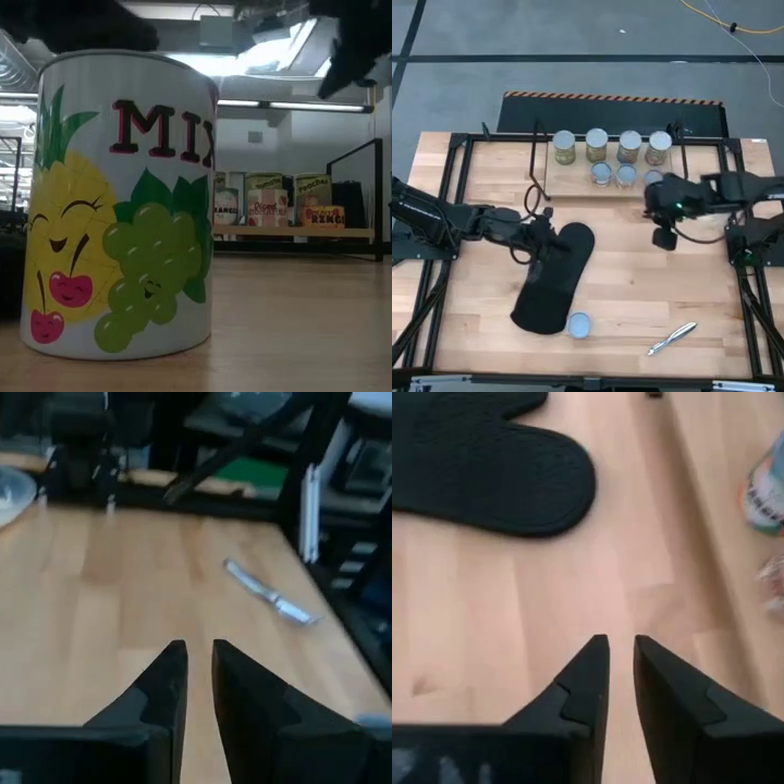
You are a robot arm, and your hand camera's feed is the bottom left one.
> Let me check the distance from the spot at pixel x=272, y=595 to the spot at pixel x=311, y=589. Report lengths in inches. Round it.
3in.
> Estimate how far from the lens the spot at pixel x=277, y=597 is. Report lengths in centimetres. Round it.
46cm.
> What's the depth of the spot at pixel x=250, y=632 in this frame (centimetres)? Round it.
42cm.
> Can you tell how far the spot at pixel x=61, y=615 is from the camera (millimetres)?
367mm.
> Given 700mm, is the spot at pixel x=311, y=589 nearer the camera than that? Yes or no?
Yes.
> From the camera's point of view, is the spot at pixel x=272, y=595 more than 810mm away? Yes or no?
No.
